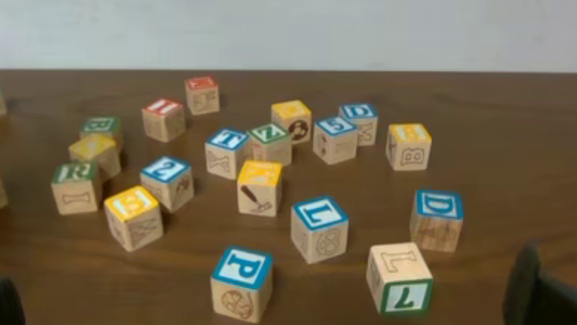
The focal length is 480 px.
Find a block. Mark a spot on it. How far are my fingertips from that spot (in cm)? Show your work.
Where the fingertips would meet: pixel (260, 323), depth: about 9.5 cm
Block: pixel (241, 281), depth: about 28.1 cm
Forward = object depth - fingertip depth = 28.1 - 9.5 = 18.6 cm
Right of the fingertips: about -1.1 cm
Down from the fingertips: about 4.4 cm
Straight-line distance = sqrt(forward^2 + right^2 + down^2) = sqrt(18.6^2 + (-1.1)^2 + 4.4^2) = 19.1 cm
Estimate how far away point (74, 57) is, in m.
0.63
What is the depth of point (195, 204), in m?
0.39
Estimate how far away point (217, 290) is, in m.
0.29
